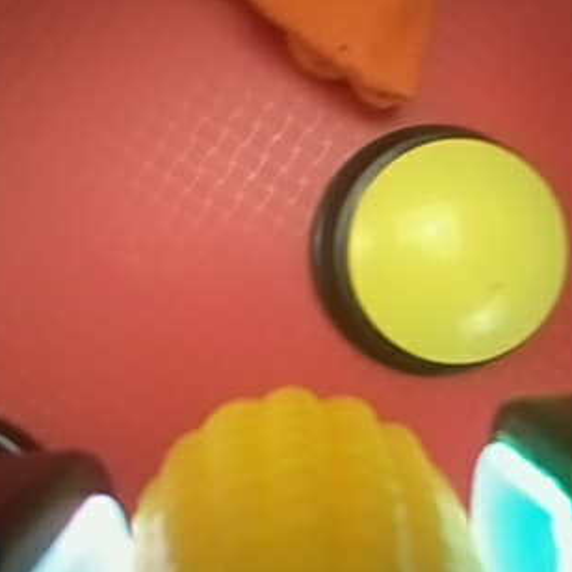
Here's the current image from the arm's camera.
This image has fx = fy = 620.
true width of the yellow button located at (457, 236) (millimeters): 70
true distance the yellow button located at (457, 236) to the red tray located at (38, 162) (millimeters): 146
the red tray depth from viewpoint (millimeters): 214
the yellow button located at (457, 236) camera depth (millimeters): 185
